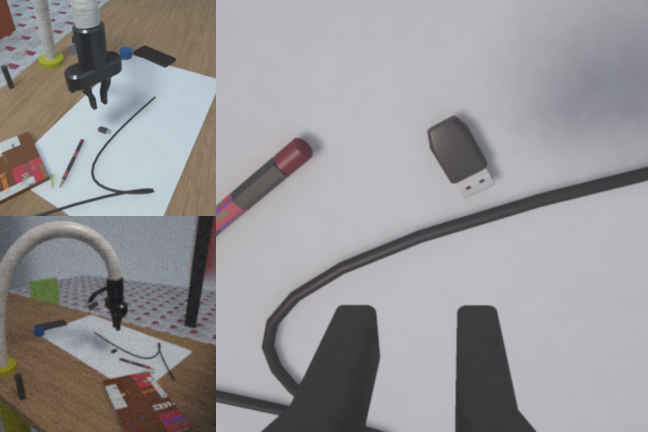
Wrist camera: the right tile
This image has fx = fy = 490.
Is the pencil at (x=242, y=199) to your left, gripper-wise? Answer yes or no. Yes.
Sideways and up-down adjustment to point the claw at the plug at (x=460, y=156)? Right: 0.9 centimeters / up: 1.1 centimeters.
How far ahead, along the approach direction, is the pencil at (x=242, y=199) from the gripper fingers? 9.0 centimeters.
how much further does the gripper need to advance to be level with the plug at (x=460, y=156) 9.3 centimeters.
